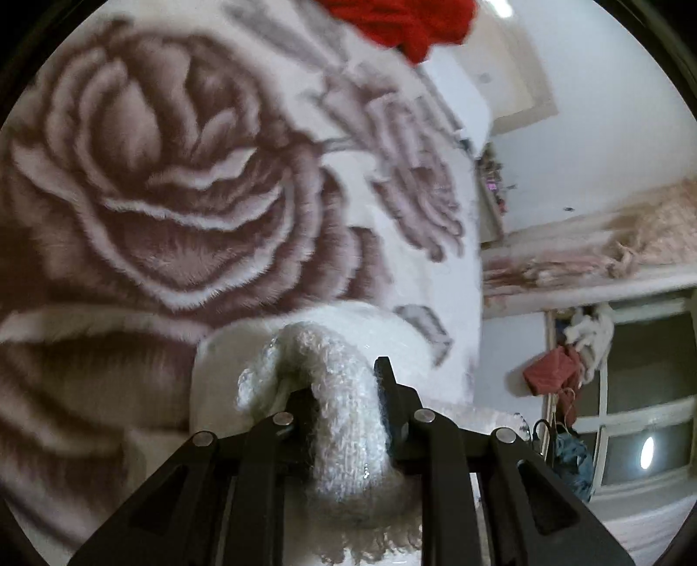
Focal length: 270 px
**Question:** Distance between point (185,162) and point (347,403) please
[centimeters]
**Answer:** The distance is about 18.4 centimeters.

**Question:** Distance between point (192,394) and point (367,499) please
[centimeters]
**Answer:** The distance is about 12.6 centimeters.

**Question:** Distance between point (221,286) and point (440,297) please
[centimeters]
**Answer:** The distance is about 37.3 centimeters.

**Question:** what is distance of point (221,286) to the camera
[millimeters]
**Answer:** Around 164 millimeters.

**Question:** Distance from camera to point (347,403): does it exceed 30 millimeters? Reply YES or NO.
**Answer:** YES

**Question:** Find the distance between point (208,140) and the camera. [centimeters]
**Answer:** I'd say 15.7 centimeters.

